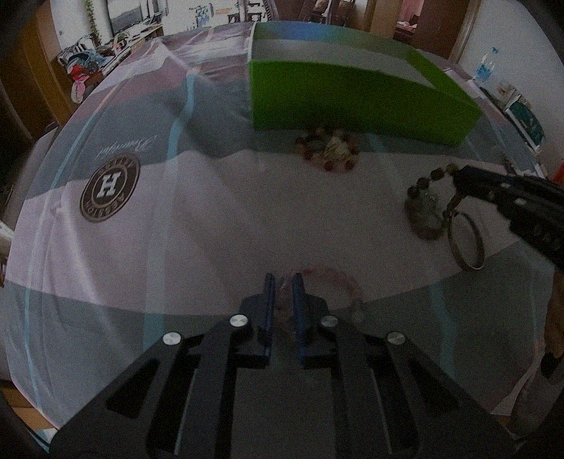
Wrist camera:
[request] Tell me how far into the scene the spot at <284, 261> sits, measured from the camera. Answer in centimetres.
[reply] 14 cm.
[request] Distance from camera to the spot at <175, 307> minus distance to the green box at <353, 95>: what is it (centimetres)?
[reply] -4 cm.
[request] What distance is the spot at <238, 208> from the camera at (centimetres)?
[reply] 15 cm.
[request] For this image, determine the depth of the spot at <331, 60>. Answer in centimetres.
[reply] 27 cm.
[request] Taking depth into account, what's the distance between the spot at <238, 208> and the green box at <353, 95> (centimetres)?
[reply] 14 cm.
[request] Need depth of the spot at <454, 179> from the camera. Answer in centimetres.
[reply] 13 cm.
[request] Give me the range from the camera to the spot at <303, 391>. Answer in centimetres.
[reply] 10 cm.
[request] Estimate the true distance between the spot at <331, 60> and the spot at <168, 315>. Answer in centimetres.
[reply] 39 cm.
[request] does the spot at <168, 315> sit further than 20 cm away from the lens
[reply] No.
